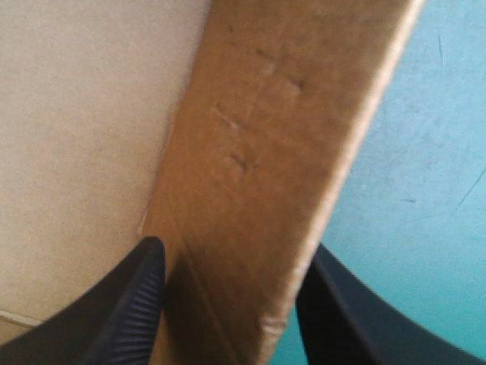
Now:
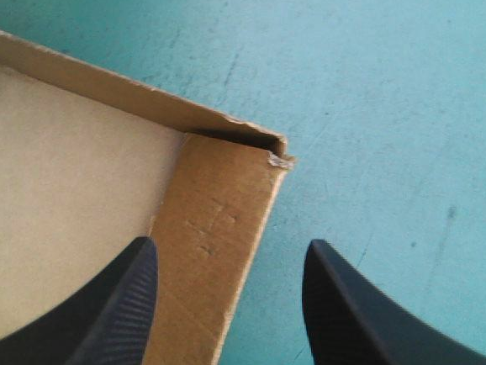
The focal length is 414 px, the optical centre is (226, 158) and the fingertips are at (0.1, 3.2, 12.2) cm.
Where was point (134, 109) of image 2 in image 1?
out of view
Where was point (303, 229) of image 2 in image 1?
[392, 120]
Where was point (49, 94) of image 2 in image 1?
out of view
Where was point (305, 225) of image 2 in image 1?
[395, 114]
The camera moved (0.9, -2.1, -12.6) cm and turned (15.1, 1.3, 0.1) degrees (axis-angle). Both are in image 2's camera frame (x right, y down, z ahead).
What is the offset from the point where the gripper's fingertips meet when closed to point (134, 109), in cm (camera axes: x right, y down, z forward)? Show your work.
Match in image 1: out of view, so can't triangulate
Depth by eye ≈ 26.6 cm
Right of the camera = (x − centre x) × depth / focal length = (134 − 226) × 26.6 / 414 = -5.9 cm
Down from the camera = (y − centre y) × depth / focal length = (109 − 158) × 26.6 / 414 = -3.1 cm
From the fingertips = (right, down, depth) − fingertips = (-5.9, -3.1, 26.6) − (0.1, 3.2, 12.2) = (-6.0, -6.3, 14.4) cm
Is that point where the fingertips would close? no
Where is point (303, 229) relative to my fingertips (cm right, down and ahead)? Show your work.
Match in image 1: (392, 120)
Lens distortion: small
With the camera's turn undone = (392, 120) rotated by (-15.1, -1.3, -0.1) degrees = (383, 229)
Shift in x = 383 − 303 = 80 px
Pixels from centre = 383 − 226 = 157 px
Depth = (focal length × move right − pixels from centre × move ahead) / shift = (414 × 0.9 − 157 × (-12.6)) / 80 = (372.6 − (-1978.2)) / 80 = 2350.8 / 80 = 29.4 cm
Right of the camera = (x − centre x) × depth / focal length = (303 − 226) × 29.4 / 414 = 5.5 cm
Down from the camera = (y − centre y) × depth / focal length = (229 − 158) × 29.4 / 414 = 5.0 cm
From the fingertips = (right, down, depth) − fingertips = (5.5, 5.0, 29.4) − (0.1, 3.2, 12.2) = (5.4, 1.8, 17.2) cm
Is that point where the fingertips would close? no
